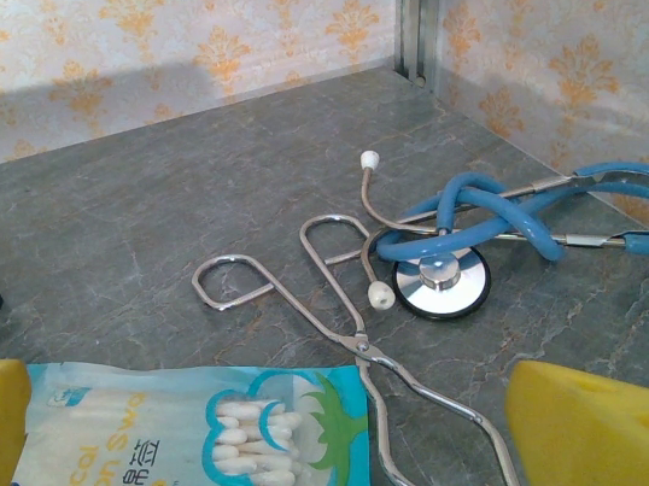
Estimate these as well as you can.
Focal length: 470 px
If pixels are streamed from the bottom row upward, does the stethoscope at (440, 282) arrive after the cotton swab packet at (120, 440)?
yes
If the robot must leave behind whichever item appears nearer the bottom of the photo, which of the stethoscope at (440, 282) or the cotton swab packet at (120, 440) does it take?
the stethoscope
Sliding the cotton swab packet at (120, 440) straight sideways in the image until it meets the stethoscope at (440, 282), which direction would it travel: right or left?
right
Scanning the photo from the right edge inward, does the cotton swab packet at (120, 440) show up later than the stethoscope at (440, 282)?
yes
